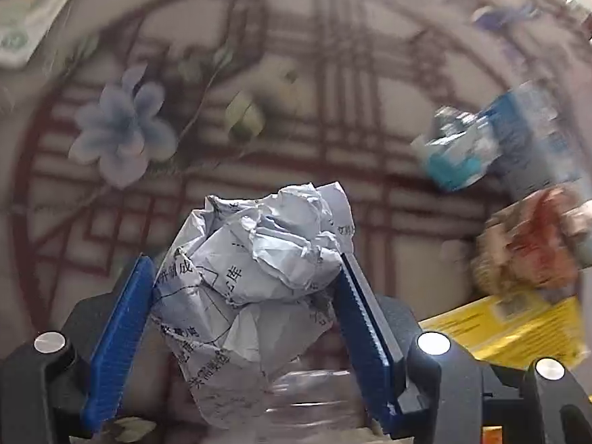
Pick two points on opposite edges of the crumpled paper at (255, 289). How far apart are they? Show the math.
Real span ~ 5.0 cm
Edges: (181, 227), (315, 340)
Span in the image = sqrt((315 - 181)**2 + (340 - 227)**2) = 175 px
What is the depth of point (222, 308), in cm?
10.4
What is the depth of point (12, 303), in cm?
19.1
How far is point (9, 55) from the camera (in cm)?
27.0
